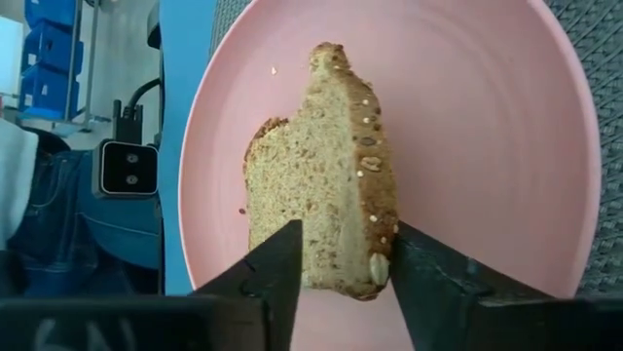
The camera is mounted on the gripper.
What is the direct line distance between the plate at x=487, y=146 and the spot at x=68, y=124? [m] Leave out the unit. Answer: 3.10
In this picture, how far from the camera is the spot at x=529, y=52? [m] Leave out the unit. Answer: 0.09
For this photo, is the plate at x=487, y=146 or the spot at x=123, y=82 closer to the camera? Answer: plate at x=487, y=146
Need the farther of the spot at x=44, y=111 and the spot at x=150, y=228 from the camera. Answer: spot at x=44, y=111
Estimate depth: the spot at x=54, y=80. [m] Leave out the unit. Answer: 2.43
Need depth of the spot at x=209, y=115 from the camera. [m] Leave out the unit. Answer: 0.20
